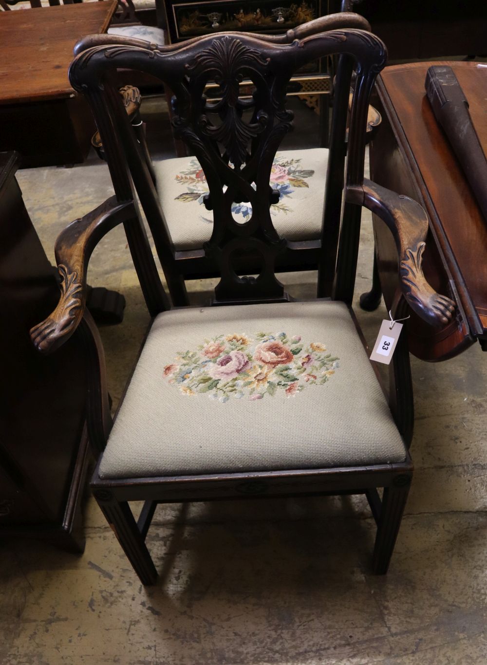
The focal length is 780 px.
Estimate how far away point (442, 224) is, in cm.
144.9
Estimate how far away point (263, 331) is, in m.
1.568
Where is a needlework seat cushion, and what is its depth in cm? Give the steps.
Pixel: (252, 396)
Opposite edges: (121, 406), (376, 385)
Span in pixels = sqrt((376 - 121)**2 + (406 - 385)**2) = 256 px
Actual span ~ 47.5 cm
Depth = focal length * actual span / span in pixels = 780 * 47.5 / 256 = 144.7 cm
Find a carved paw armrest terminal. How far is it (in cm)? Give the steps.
Pixel: (76, 272)
Opposite edges: (42, 352), (112, 196)
Span in pixels = sqrt((112 - 42)**2 + (352 - 196)**2) = 171 px
Actual span ~ 30.8 cm
Depth = focal length * actual span / span in pixels = 780 * 30.8 / 171 = 140.5 cm
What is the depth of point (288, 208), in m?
1.869
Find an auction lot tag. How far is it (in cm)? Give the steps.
Pixel: (386, 341)
Opposite edges: (379, 361), (394, 321)
Span in pixels = sqrt((394 - 379)**2 + (361 - 321)**2) = 43 px
Actual span ~ 7.8 cm
Depth = focal length * actual span / span in pixels = 780 * 7.8 / 43 = 141.5 cm
